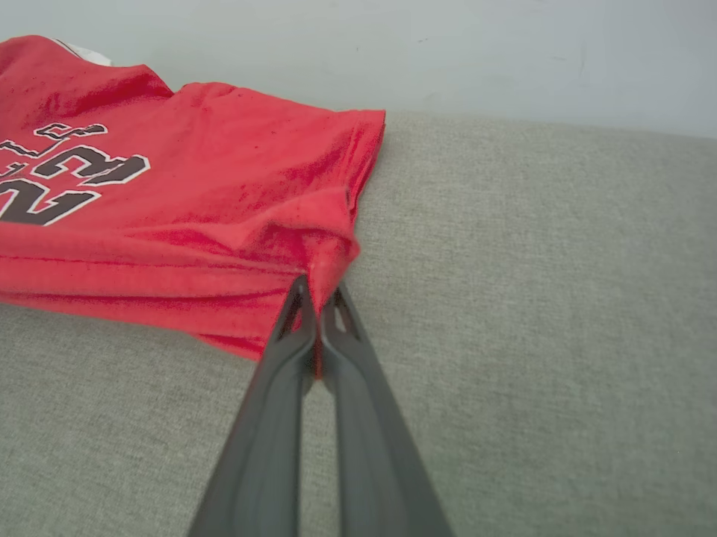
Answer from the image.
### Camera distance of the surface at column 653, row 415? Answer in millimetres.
163

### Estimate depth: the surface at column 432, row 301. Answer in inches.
7.4

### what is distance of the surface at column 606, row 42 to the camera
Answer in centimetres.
38.2

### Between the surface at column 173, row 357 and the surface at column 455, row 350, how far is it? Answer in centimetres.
13.2

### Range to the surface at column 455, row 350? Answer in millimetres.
175

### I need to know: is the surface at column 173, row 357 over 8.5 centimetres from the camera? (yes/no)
yes

